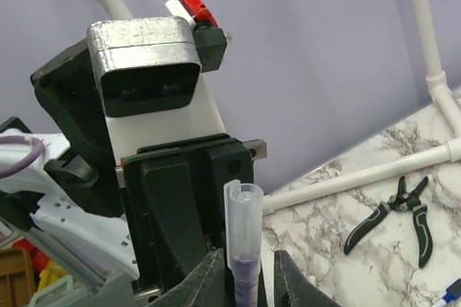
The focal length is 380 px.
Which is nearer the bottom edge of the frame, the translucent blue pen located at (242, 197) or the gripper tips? the gripper tips
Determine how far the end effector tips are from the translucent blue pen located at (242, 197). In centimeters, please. approx. 3.3 centimeters
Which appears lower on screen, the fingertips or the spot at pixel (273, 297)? the spot at pixel (273, 297)
